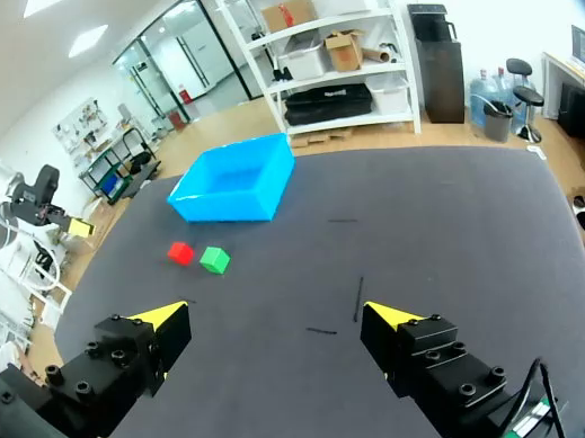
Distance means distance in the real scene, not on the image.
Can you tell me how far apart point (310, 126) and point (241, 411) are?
1916 mm

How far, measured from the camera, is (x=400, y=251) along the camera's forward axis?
28.2 cm

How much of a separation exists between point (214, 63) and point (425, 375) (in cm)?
420.5

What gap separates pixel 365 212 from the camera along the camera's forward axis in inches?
13.57

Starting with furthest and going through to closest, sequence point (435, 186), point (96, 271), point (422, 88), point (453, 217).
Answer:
1. point (422, 88)
2. point (96, 271)
3. point (435, 186)
4. point (453, 217)

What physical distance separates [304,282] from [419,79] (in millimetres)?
2070

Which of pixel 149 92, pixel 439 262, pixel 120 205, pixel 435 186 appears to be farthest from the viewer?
pixel 149 92

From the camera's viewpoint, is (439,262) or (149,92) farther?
(149,92)

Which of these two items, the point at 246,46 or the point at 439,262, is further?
the point at 246,46

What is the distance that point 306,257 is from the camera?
330 millimetres

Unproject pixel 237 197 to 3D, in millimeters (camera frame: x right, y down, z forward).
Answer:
(-87, -34, 370)

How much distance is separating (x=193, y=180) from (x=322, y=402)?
48.3cm

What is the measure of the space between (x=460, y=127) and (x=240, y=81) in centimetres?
313.5

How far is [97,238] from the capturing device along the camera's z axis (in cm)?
236.3

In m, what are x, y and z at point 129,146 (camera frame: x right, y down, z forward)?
(-2.670, -1.211, 3.132)

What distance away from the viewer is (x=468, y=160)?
0.331m

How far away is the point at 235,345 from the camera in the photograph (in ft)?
0.892

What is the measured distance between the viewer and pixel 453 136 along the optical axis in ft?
4.602

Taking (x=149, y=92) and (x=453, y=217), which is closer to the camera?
(x=453, y=217)

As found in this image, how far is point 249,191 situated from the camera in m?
0.356

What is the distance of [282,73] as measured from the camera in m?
1.651

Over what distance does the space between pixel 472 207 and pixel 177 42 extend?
14.503 ft

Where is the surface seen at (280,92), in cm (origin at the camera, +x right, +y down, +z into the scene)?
(-9.8, -107.8, 183.6)
